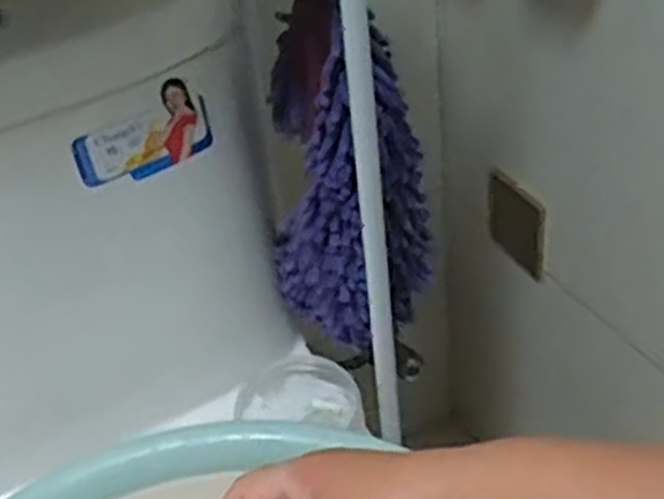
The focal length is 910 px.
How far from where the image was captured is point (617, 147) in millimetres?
915

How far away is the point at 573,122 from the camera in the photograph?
3.023 feet

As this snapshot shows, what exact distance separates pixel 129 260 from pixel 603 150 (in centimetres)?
49.3

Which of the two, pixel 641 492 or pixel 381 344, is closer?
pixel 641 492

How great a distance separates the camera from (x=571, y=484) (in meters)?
0.376

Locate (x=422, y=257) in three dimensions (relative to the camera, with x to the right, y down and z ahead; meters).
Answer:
(0.074, 0.006, 0.745)

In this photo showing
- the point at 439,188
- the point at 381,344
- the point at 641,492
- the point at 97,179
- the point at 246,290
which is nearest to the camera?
the point at 641,492

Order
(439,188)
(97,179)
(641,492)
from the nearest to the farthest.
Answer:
1. (641,492)
2. (97,179)
3. (439,188)

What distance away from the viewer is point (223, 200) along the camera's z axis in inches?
29.90

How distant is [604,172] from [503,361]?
1.405ft

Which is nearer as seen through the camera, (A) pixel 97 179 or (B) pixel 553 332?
(A) pixel 97 179

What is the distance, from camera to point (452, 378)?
1349mm

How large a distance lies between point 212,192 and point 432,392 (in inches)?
27.95

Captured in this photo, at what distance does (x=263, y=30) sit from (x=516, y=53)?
265mm

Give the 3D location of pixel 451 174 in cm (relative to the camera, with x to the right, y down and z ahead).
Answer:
(15.0, -9.4, 113.4)

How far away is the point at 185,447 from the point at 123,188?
259 millimetres

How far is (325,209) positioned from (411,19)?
400mm

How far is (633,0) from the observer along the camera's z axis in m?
0.724

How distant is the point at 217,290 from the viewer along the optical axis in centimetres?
79.3

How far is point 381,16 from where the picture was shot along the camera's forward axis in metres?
1.026

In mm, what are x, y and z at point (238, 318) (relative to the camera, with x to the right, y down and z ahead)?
(-82, 60, 807)

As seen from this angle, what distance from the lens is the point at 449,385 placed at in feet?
4.455
